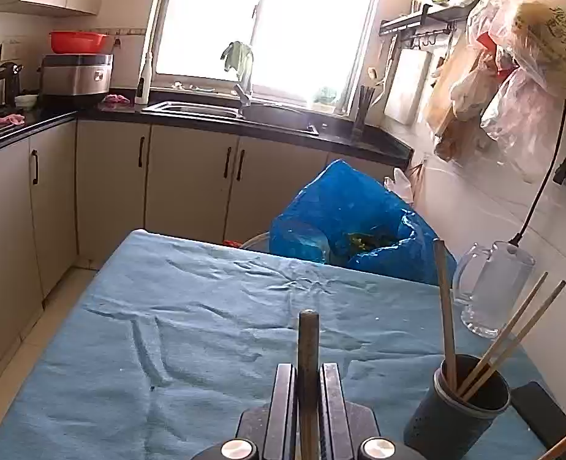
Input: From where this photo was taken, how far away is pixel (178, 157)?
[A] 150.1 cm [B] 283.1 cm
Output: [A]
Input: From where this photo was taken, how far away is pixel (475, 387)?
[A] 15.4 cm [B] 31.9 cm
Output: [B]
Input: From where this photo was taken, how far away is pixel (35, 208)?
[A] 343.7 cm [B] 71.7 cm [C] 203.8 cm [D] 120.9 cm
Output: [D]
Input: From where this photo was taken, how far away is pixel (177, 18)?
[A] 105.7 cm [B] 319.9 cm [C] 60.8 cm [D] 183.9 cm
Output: [D]
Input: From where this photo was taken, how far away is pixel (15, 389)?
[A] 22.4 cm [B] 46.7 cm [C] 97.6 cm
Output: [C]
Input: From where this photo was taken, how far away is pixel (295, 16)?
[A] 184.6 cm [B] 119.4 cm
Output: [A]
